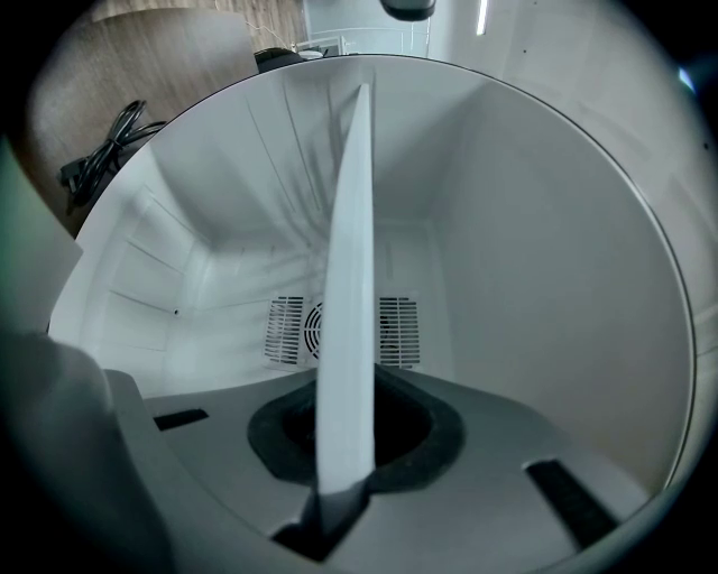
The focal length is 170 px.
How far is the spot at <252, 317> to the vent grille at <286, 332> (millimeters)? About 56 mm.
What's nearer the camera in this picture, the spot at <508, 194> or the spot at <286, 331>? The spot at <508, 194>.
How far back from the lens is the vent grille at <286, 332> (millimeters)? About 199 mm.
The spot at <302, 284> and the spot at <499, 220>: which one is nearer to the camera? The spot at <499, 220>.
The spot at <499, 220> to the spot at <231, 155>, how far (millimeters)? About 303 mm.
